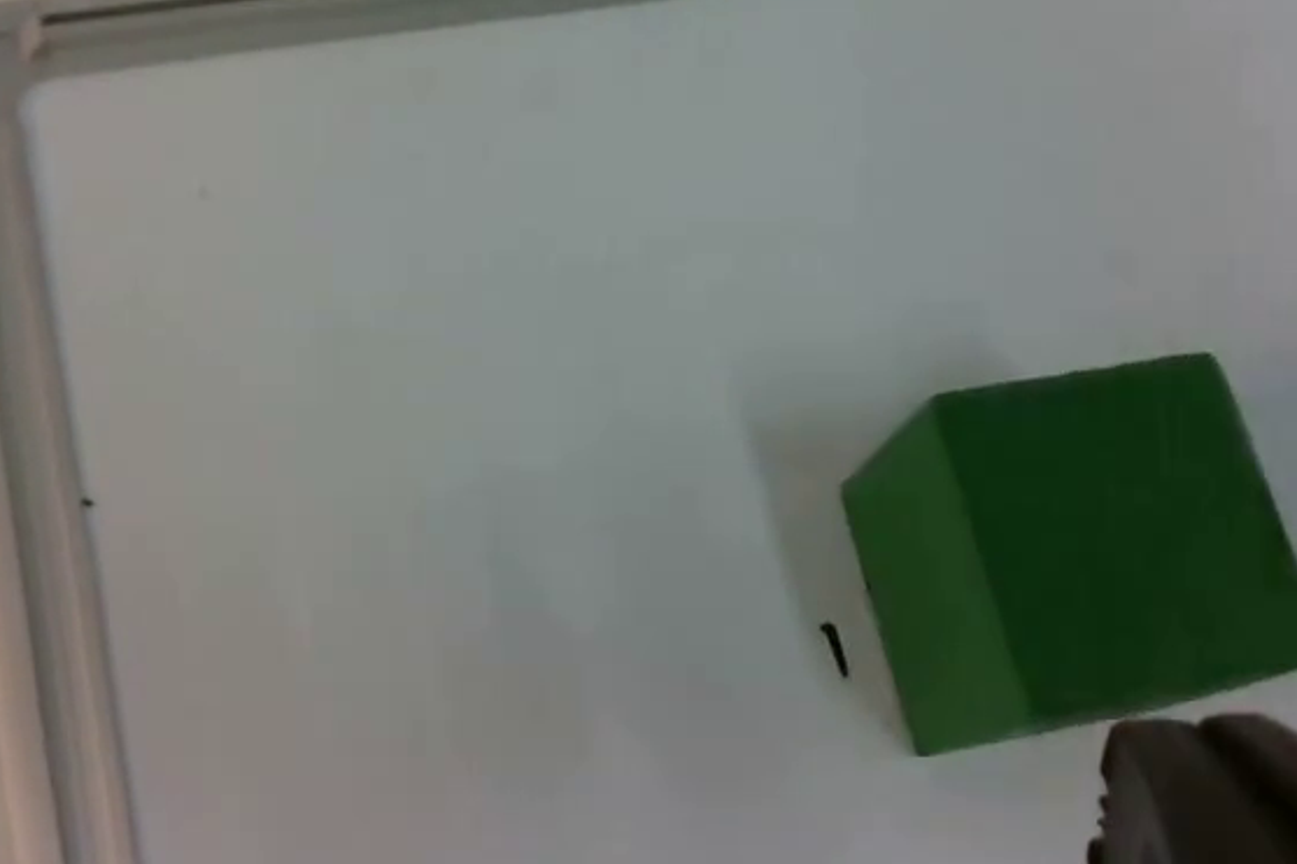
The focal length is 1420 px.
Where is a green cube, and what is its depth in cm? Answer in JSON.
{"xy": [1074, 543], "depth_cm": 21.0}
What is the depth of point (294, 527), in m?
0.249
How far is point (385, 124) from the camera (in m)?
0.278
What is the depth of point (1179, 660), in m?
0.206
